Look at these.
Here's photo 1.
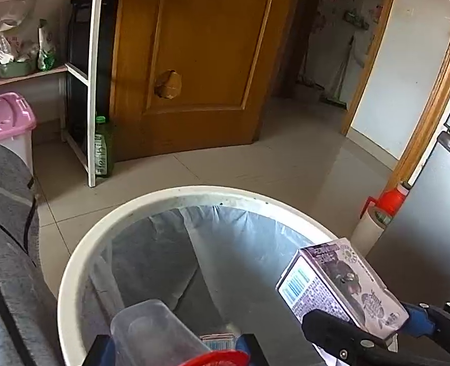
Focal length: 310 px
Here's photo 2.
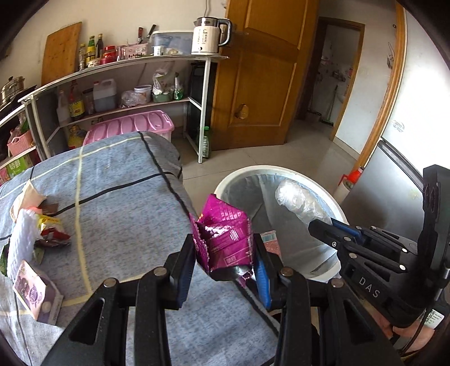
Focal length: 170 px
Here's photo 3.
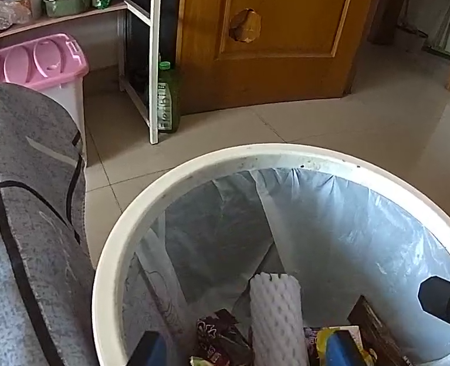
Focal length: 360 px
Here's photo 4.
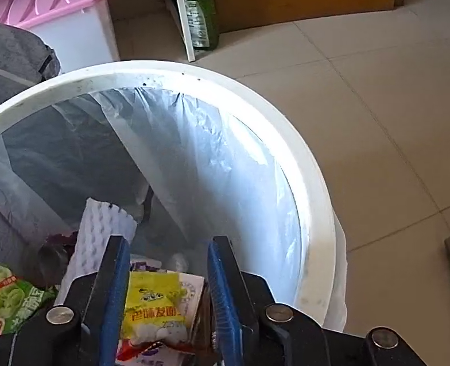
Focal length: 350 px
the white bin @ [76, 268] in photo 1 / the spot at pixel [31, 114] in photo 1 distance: 0.797m
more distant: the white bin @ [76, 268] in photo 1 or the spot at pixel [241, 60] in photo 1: the spot at pixel [241, 60] in photo 1
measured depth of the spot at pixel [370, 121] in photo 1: 2.251m
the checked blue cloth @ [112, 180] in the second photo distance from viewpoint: 0.253m
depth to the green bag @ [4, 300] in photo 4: 0.181m
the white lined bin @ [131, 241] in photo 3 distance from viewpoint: 0.187m
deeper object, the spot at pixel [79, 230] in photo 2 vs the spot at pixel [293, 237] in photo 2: the spot at pixel [293, 237] in photo 2
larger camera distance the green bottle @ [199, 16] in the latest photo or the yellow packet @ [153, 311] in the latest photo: the green bottle
